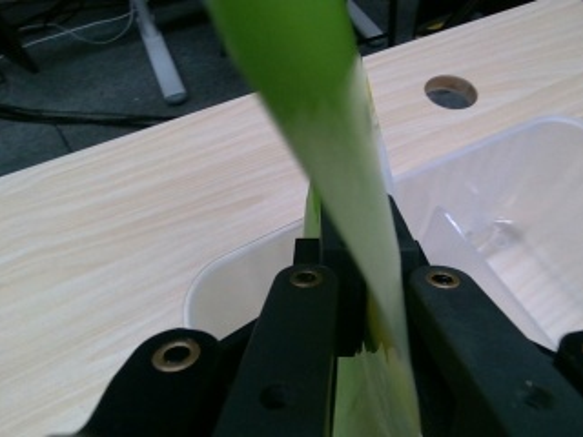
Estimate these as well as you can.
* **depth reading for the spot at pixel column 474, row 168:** 21 cm
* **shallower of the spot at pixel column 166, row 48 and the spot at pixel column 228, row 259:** The spot at pixel column 228, row 259
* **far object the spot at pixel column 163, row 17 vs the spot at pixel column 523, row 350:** The spot at pixel column 163, row 17
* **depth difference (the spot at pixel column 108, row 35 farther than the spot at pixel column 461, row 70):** 117 cm
